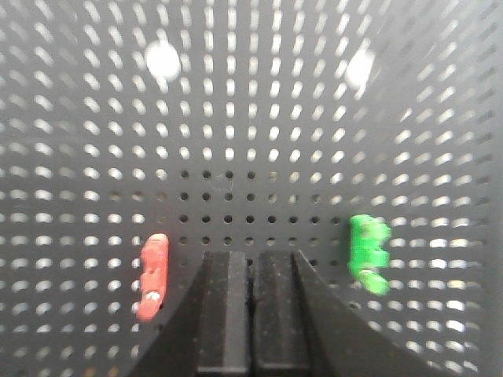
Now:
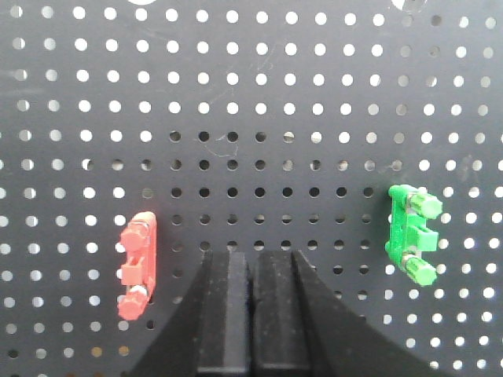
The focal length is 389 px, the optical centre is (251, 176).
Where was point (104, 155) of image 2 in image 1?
[129, 188]
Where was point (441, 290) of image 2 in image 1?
[394, 302]
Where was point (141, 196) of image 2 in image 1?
[156, 221]
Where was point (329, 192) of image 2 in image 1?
[305, 220]
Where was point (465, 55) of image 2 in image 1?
[409, 115]
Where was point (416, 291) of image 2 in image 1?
[374, 302]
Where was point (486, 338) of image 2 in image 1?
[431, 342]
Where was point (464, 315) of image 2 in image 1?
[413, 322]
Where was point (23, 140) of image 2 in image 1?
[64, 176]
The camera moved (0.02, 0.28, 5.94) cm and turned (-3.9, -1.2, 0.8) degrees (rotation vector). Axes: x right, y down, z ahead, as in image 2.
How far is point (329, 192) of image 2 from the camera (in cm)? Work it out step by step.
Same point in image 1: (305, 220)
Lens distortion: small
With the camera's turn undone = (305, 220) rotated by (3.9, 1.2, -0.8) degrees = (313, 193)
Parallax in x = 313 − 329 = -16 px
Pixels from centre = 313 − 251 = 62 px
Depth = (focal length × move right − pixels from centre × move ahead) ÷ parallax = (389 × 0.02 − 62 × 5.94) ÷ (-16) = (7.78 − 368.28) ÷ (-16) = -360.5 ÷ (-16) = 22.5 cm
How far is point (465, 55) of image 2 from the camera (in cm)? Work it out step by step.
Same point in image 1: (409, 115)
Lens distortion: small
With the camera's turn undone = (409, 115) rotated by (3.9, 1.2, -0.8) degrees = (420, 85)
Parallax in x = 420 − 465 = -45 px
Pixels from centre = 420 − 251 = 169 px
Depth = (focal length × move right − pixels from centre × move ahead) ÷ parallax = (389 × 0.02 − 169 × 5.94) ÷ (-45) = (7.78 − 1003.86) ÷ (-45) = -996.08 ÷ (-45) = 22.1 cm
